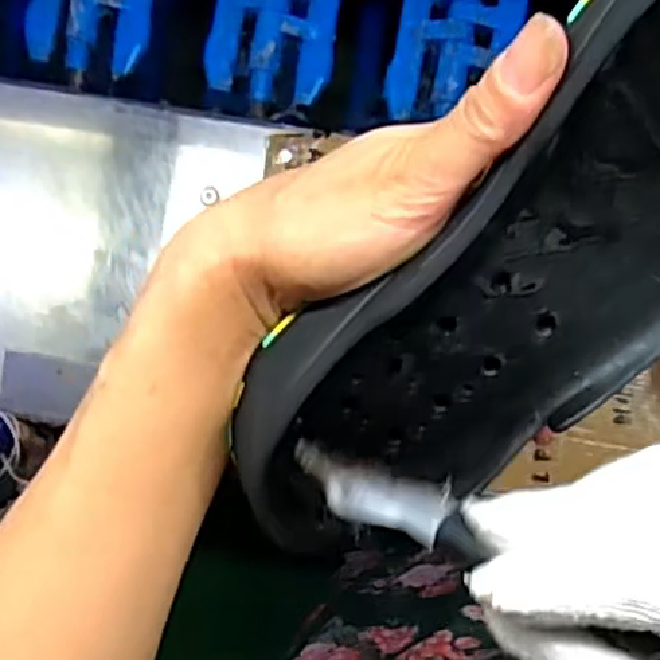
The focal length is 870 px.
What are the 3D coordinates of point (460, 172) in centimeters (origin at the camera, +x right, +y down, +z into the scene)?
(3.6, -4.2, 24.3)

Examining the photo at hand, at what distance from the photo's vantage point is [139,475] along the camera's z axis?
0.900 ft

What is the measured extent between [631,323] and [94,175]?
1.613 feet

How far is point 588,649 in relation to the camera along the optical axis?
22.0 cm

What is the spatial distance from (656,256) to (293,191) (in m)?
0.114

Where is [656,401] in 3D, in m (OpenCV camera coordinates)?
(0.236, 0.051, 0.604)

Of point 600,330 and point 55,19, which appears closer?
point 600,330

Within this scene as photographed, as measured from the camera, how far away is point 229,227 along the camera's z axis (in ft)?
0.881

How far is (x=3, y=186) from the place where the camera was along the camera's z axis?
687 mm

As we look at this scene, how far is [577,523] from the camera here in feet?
0.776

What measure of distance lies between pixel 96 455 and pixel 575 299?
0.519ft

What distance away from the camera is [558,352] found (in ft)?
0.927

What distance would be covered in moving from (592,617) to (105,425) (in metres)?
0.156

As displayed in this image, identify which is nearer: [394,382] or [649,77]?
[649,77]

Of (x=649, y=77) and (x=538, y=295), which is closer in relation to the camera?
(x=649, y=77)

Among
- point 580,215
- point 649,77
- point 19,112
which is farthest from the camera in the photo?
point 19,112

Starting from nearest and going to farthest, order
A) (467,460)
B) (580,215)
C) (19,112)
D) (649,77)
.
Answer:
(649,77) < (580,215) < (467,460) < (19,112)

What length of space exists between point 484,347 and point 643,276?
55mm

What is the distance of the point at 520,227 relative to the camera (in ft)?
0.844

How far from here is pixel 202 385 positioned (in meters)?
0.278

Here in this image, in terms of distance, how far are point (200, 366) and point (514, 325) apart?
0.100m

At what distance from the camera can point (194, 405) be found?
278mm

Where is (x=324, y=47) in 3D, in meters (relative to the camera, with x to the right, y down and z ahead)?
(-0.001, -0.210, 0.703)
